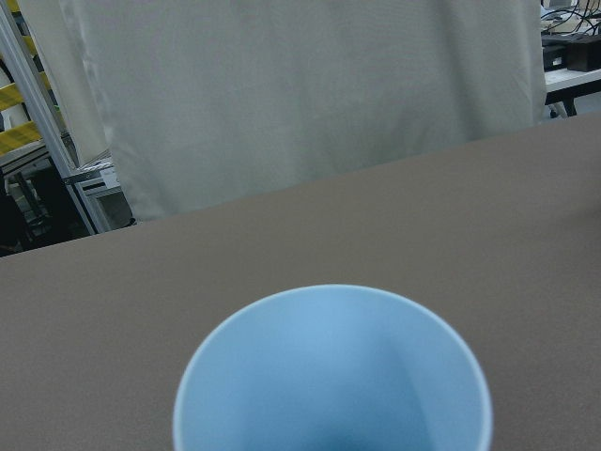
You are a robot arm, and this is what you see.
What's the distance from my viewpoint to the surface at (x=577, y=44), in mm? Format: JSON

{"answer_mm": 1065}

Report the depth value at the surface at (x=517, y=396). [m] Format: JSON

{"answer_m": 0.188}

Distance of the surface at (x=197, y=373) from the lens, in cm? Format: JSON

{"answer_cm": 12.7}

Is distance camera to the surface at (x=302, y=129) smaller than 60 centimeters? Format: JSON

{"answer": false}

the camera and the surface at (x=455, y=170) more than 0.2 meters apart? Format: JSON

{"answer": true}

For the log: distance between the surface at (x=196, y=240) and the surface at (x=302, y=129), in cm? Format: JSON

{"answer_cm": 68.6}

